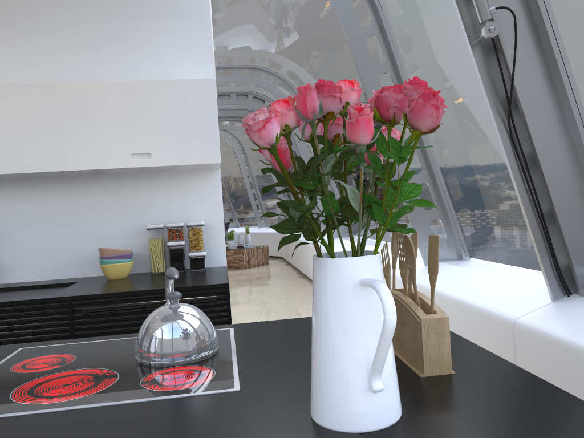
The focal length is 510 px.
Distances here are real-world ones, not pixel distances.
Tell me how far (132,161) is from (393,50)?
6.86ft

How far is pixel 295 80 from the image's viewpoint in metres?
6.95

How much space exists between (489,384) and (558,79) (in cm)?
177

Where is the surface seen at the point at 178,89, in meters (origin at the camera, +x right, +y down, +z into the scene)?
(-0.68, -0.78, 3.03)

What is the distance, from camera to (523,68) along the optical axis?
2.27 metres

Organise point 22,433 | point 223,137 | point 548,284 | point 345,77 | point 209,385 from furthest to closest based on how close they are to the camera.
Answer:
point 223,137, point 345,77, point 548,284, point 209,385, point 22,433

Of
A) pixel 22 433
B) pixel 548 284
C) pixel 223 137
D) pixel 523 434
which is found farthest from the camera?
pixel 223 137

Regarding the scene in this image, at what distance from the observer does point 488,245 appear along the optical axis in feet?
11.4

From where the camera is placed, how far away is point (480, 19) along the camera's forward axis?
7.24 feet

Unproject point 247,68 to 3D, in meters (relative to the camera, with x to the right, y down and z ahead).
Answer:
(-0.63, -2.14, 7.17)

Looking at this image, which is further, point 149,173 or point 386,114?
point 149,173

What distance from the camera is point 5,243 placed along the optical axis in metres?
3.23

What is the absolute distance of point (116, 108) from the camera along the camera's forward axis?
298 centimetres

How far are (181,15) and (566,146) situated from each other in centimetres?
247

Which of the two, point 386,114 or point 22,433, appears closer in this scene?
point 386,114

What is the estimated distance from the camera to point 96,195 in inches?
130

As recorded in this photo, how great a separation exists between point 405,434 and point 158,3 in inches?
128

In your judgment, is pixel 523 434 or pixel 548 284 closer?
pixel 523 434

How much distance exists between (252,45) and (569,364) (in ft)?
17.4

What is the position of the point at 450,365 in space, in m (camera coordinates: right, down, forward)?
(0.34, 0.31, 1.07)

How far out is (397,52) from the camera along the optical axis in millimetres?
3784

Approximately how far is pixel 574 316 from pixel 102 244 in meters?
2.71

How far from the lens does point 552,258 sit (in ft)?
7.80
